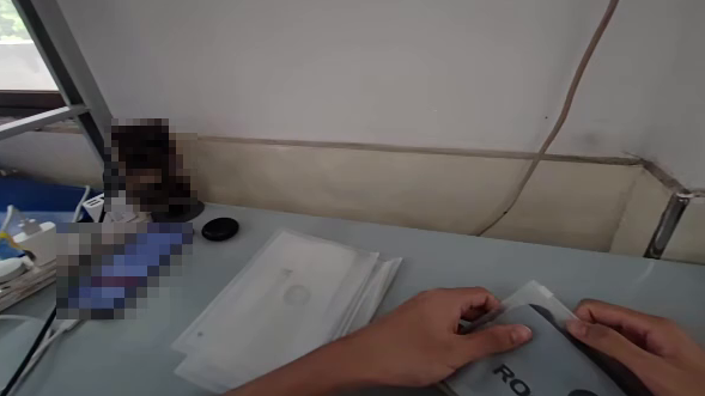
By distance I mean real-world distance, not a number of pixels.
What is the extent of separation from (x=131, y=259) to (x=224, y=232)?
0.373ft

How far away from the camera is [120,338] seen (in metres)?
0.441

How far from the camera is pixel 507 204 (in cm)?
56.0

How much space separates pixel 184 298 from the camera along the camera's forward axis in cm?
52.5

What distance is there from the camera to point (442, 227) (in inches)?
24.33

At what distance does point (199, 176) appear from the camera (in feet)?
2.310

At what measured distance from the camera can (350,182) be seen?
608mm

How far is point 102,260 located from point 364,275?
0.962 ft

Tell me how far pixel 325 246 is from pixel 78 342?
27.0cm

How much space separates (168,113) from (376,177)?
1.160ft

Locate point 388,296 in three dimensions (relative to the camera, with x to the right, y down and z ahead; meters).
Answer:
(0.040, 0.134, 0.459)

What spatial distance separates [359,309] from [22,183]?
892mm

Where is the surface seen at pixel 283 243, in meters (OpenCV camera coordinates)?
(-0.087, 0.071, 0.523)

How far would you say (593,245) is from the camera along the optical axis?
0.592 metres

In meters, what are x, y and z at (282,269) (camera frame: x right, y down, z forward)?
(-0.082, 0.104, 0.489)

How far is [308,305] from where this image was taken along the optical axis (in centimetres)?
44.5

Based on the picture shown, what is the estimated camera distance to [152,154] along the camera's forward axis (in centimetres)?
56.7
